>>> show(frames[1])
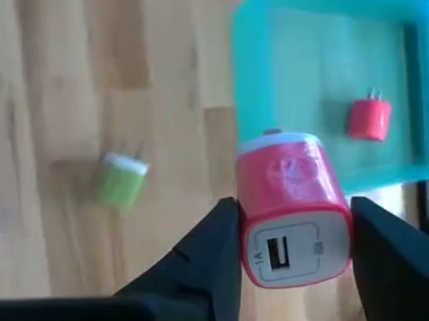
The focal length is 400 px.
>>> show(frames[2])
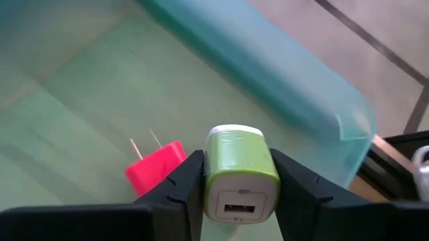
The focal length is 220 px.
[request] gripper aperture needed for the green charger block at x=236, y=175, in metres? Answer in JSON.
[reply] {"answer_m": 0.028}
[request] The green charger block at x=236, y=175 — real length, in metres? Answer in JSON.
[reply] {"answer_m": 0.043}
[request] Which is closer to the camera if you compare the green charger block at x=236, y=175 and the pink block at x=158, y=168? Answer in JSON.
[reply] {"answer": "green charger block"}
